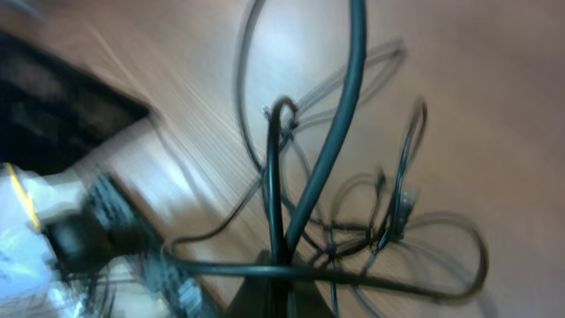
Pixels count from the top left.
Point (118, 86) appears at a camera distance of 0.530 meters.
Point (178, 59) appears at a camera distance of 0.494 meters.
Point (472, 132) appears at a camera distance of 0.354 meters.
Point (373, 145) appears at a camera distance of 0.388 meters.
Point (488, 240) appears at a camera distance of 0.339 meters.
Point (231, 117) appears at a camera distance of 0.454 meters.
